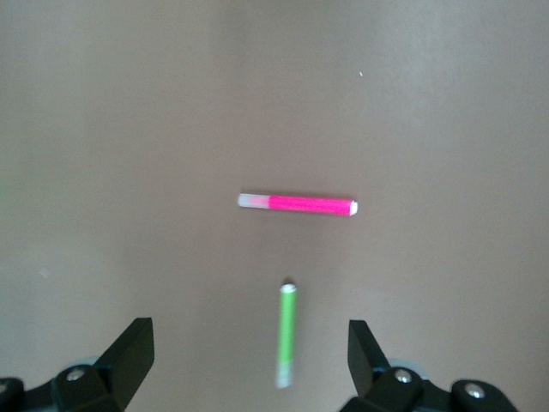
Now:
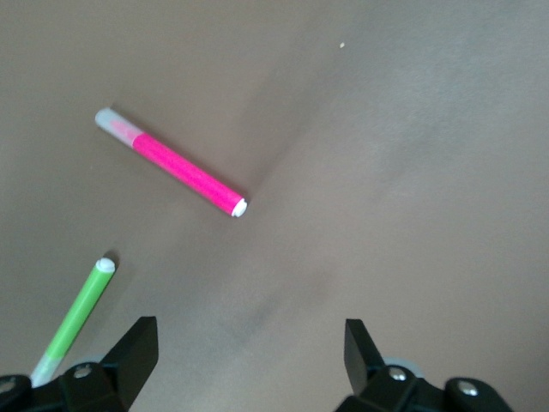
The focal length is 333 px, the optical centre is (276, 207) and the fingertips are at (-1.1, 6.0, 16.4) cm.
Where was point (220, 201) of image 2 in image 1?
[338, 210]
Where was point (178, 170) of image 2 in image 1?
[303, 205]
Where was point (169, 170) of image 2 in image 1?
[297, 209]
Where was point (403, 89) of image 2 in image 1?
[416, 76]
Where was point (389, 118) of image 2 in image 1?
[417, 99]
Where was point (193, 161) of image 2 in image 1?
[308, 196]
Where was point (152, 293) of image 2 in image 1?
[325, 291]
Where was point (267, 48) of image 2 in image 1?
[315, 104]
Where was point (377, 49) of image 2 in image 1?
[385, 62]
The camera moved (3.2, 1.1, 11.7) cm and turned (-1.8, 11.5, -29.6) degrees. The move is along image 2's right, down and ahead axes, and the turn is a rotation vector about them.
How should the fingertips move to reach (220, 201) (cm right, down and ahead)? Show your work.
In image 1: (338, 210)
Lens distortion: small
Corrected for the turn = (338, 210) rotated by (1.8, -11.5, 29.6) degrees = (267, 213)
Shift in x = 267 − 220 = 47 px
Pixels from centre = 267 − 276 = -9 px
Depth = (focal length × move right − pixels from centre × move ahead) / shift = (333 × 3.2 − (-9) × 11.7) / 47 = (1065.6 − (-105.3)) / 47 = 1170.9 / 47 = 24.9 cm
Right of the camera = (x − centre x) × depth / focal length = (220 − 276) × 24.9 / 333 = -4.2 cm
Down from the camera = (y − centre y) × depth / focal length = (201 − 207) × 24.9 / 333 = -0.4 cm
From the fingertips = (right, down, depth) − fingertips = (-4.2, -0.4, 24.9) − (-1.1, 6.0, 16.4) = (-3.1, -6.4, 8.5) cm
Between the fingers? no
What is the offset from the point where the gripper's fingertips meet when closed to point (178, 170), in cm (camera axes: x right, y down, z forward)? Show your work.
In image 1: (303, 205)
Lens distortion: small
Corrected for the turn = (303, 205) rotated by (1.8, -11.5, 29.6) degrees = (239, 192)
Shift in x = 239 − 178 = 61 px
Pixels from centre = 239 − 276 = -37 px
Depth = (focal length × move right − pixels from centre × move ahead) / shift = (333 × 3.2 − (-37) × 11.7) / 61 = (1065.6 − (-432.9)) / 61 = 1498.5 / 61 = 24.6 cm
Right of the camera = (x − centre x) × depth / focal length = (178 − 276) × 24.6 / 333 = -7.2 cm
Down from the camera = (y − centre y) × depth / focal length = (170 − 207) × 24.6 / 333 = -2.7 cm
From the fingertips = (right, down, depth) − fingertips = (-7.2, -2.7, 24.6) − (-1.1, 6.0, 16.4) = (-6.1, -8.7, 8.2) cm
Between the fingers? no
